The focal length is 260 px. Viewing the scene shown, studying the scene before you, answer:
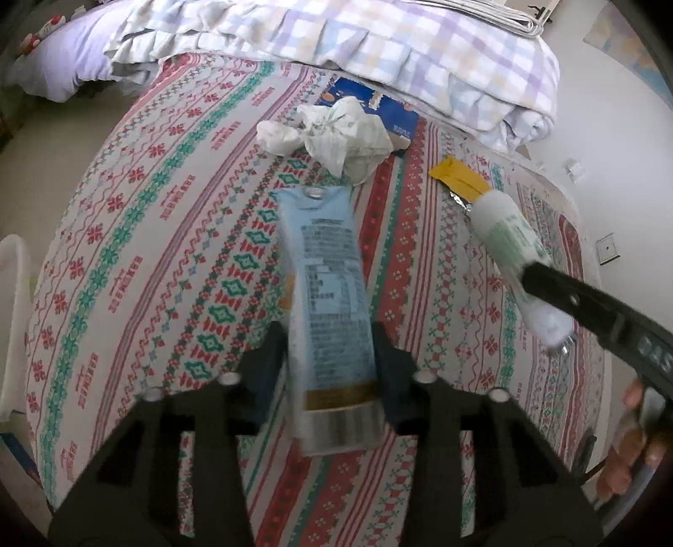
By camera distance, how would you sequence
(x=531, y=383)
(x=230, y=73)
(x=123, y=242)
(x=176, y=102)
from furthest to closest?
1. (x=230, y=73)
2. (x=176, y=102)
3. (x=531, y=383)
4. (x=123, y=242)

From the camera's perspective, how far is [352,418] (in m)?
0.08

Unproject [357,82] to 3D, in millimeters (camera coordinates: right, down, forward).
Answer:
(33, -189, 220)

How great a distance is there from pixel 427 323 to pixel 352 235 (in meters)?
0.09

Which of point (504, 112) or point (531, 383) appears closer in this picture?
point (531, 383)

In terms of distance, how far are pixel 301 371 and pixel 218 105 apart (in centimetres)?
23.6

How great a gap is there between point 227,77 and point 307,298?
0.878ft

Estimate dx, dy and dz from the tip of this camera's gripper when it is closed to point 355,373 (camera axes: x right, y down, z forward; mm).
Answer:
(11, 6, -41)

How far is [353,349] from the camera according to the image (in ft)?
0.30

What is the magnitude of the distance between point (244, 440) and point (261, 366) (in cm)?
6.7

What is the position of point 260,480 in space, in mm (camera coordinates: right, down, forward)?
(-36, 117, 101)

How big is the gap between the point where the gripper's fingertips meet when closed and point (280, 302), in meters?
0.03

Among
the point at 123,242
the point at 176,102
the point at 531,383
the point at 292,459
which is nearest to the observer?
the point at 292,459

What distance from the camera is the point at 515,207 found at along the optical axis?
0.14m

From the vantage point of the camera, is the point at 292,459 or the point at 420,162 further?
the point at 420,162

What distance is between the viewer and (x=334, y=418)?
8.3 centimetres

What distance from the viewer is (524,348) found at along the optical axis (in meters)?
0.17

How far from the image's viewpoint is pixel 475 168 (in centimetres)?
25.0

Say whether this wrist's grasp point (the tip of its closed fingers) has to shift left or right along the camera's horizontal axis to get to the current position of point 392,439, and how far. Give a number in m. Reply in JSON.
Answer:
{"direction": "right", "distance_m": 0.040}

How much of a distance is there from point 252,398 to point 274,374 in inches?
0.71

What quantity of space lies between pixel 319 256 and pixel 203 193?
108 mm

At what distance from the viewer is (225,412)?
0.06 m

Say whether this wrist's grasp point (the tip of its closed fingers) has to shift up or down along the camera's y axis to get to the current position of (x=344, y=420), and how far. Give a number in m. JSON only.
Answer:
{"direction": "down", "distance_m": 0.022}

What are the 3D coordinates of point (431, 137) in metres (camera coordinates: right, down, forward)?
(0.118, -0.142, 0.249)

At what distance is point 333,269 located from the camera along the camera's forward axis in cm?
10.3

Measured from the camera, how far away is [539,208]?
0.879ft

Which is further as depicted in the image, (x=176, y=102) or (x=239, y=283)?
(x=176, y=102)
